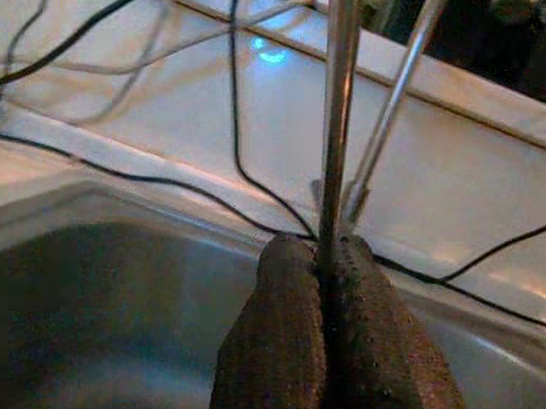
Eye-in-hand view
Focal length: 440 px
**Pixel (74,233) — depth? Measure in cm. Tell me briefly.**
Pixel (74,233) has a depth from the camera of 35.1 cm.

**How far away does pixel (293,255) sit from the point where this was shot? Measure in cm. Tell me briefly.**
From the viewpoint of this photo, pixel (293,255) is 8.3 cm away.

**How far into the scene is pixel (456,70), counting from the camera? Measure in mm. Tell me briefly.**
Pixel (456,70) sits 442 mm from the camera.

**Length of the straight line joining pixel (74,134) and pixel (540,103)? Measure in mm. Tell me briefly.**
distance from pixel (74,134) to pixel (540,103) is roughly 503 mm

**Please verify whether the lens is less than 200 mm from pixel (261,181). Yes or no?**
No.

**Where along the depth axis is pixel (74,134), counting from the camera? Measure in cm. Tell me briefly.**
From where the picture was taken, pixel (74,134) is about 49.1 cm away.

